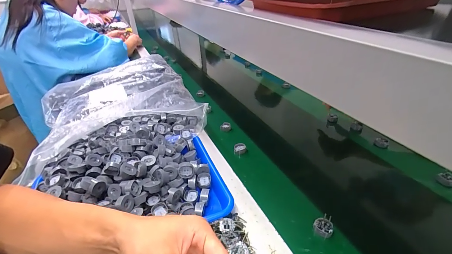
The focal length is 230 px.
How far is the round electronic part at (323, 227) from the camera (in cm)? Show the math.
Endpoints: (325, 213), (325, 238)
Physical size ≈ 4.1 cm
Apparent size = 238 - 213 = 25 px
Depth = focal length * physical size / apparent size = 230 * 4.1 / 25 = 37.7 cm
